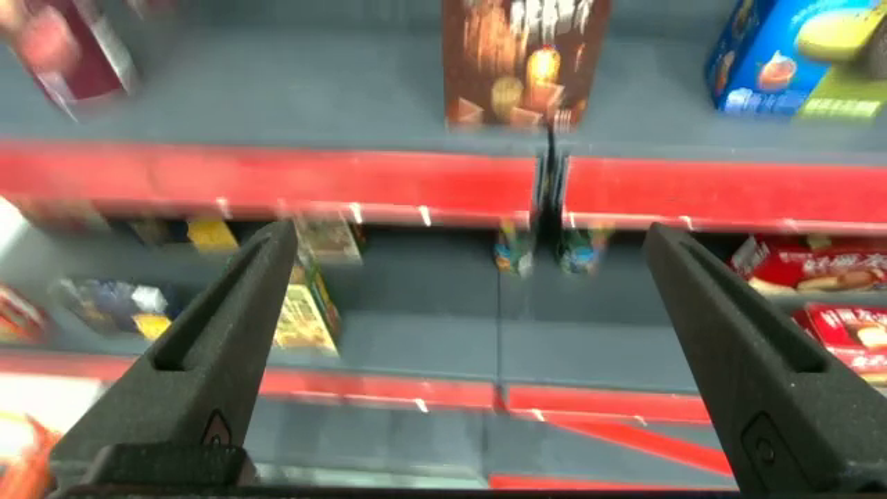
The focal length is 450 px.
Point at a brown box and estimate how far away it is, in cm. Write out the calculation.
Location: (521, 43)
Endpoints: (444, 64), (595, 64)
Span in the image = 595 - 444 = 151 px
True span ≈ 9.4 cm
Distance = focal length · true span / span in the image = 450 · 9.4 / 151 = 28.0 cm
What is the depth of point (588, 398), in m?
0.560
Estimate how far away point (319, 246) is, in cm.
68.2
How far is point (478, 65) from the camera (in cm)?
28.1
